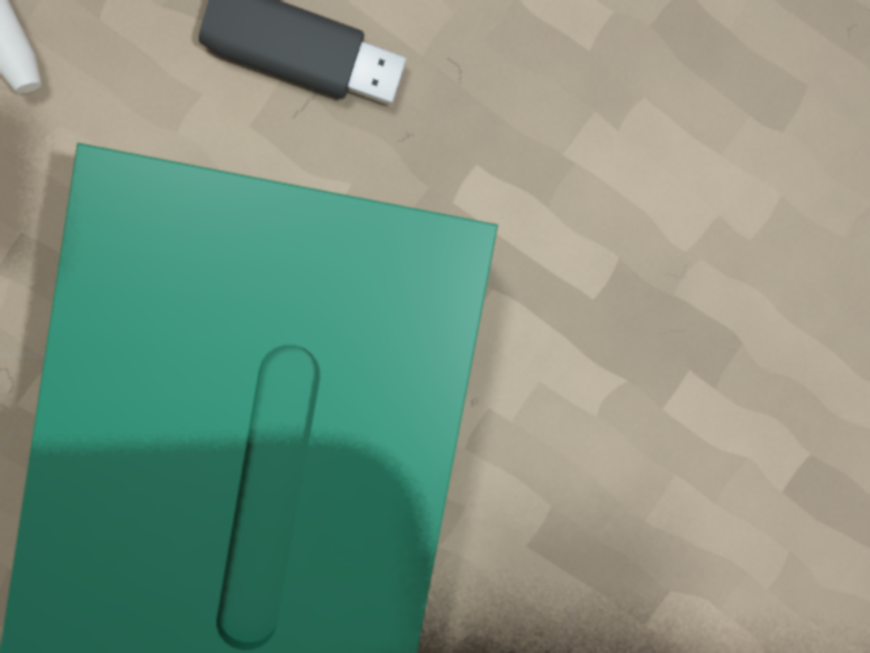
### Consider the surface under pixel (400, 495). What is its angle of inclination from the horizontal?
Roughly 0 deg

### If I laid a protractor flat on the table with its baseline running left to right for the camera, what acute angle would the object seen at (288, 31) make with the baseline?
Roughly 18 deg

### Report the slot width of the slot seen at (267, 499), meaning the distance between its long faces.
Roughly 0.5 inches

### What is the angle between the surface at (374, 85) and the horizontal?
Roughly 0 deg

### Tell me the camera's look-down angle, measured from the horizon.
Roughly 83 deg

